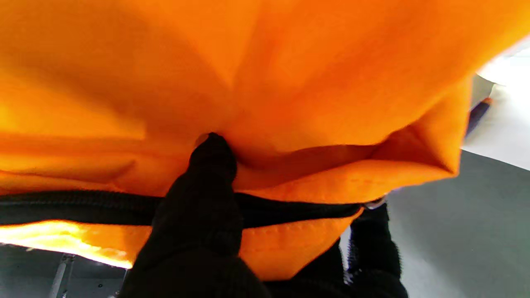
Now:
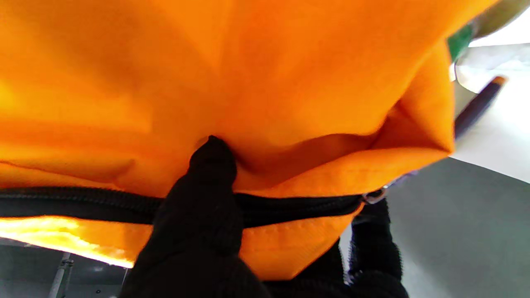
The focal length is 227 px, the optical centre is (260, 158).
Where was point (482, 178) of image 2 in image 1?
[497, 172]
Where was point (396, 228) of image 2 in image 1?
[405, 225]
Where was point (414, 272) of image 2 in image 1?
[424, 270]
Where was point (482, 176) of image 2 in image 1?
[498, 170]
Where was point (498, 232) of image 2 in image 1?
[514, 230]
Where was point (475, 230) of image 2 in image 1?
[490, 227]
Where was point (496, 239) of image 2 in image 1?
[513, 237]
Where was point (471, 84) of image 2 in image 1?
[486, 73]
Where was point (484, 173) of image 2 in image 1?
[499, 167]
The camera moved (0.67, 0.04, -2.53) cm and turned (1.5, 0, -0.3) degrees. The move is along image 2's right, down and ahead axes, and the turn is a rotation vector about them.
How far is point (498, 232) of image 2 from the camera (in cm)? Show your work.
Match in image 1: (514, 230)
Lens distortion: too large to triangulate
Depth by eye ≈ 40.3 cm
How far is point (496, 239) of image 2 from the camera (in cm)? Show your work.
Match in image 1: (513, 237)
Lens distortion: too large to triangulate
Depth by eye ≈ 40.1 cm
